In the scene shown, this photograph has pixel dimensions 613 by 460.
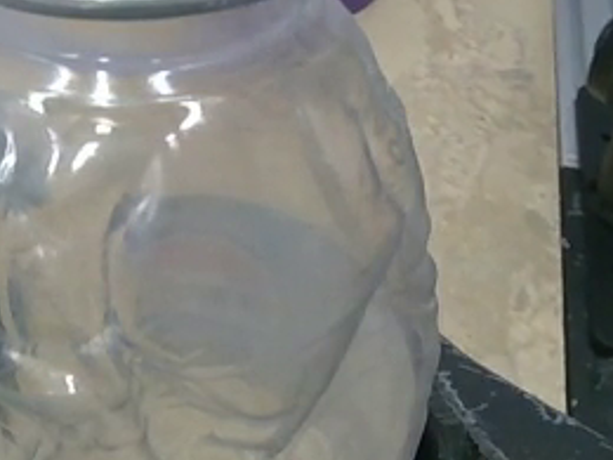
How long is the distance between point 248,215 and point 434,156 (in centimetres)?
49.8

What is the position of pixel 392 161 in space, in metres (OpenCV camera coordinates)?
(0.008, -0.006, 0.086)

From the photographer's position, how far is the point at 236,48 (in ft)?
0.241

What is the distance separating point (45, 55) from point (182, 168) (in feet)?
0.047

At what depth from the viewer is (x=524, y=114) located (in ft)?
1.945

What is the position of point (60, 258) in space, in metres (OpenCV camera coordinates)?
(-0.019, 0.002, 0.071)

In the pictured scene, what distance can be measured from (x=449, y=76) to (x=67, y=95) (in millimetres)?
560

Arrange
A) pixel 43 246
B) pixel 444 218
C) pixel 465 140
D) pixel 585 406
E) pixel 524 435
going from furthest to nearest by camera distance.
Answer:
1. pixel 465 140
2. pixel 444 218
3. pixel 585 406
4. pixel 524 435
5. pixel 43 246

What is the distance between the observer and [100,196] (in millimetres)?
71

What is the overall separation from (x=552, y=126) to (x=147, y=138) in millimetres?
543

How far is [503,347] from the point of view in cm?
47.8

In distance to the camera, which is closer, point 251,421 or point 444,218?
point 251,421

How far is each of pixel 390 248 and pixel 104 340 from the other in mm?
27

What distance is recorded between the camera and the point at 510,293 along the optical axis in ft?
1.640

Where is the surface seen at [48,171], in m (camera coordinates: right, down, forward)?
(-0.020, -0.005, 0.071)

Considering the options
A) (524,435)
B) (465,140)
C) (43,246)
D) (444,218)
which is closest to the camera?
(43,246)

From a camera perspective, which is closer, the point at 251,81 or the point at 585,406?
the point at 251,81

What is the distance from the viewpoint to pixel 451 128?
58.1 cm

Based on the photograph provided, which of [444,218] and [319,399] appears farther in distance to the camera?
[444,218]

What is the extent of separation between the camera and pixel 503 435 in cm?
9.1

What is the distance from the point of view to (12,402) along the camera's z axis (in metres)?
0.073

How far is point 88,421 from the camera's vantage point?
7.3 centimetres

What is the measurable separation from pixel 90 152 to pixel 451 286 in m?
0.441
